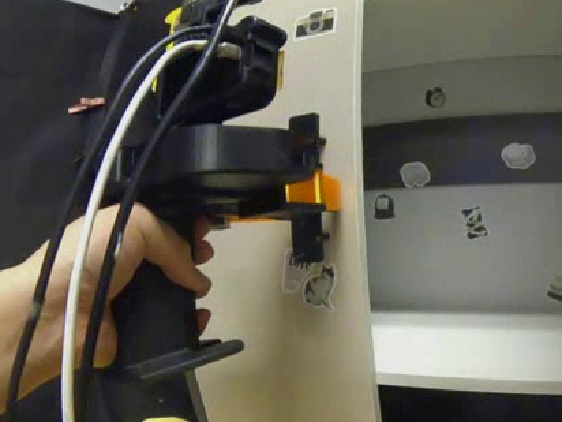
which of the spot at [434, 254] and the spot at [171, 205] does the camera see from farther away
The spot at [434, 254].
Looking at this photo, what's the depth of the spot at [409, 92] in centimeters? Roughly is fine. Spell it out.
Sixty-five centimetres.
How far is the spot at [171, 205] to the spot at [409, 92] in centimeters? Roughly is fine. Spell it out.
Fifty-three centimetres.
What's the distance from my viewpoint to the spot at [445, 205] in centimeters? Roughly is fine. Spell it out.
Sixty-two centimetres.
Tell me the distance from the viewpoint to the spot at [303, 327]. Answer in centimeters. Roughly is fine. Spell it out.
Thirty-eight centimetres.
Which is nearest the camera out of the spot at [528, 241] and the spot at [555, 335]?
The spot at [555, 335].
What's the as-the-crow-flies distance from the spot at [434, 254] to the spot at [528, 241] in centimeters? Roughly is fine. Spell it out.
Fifteen centimetres.
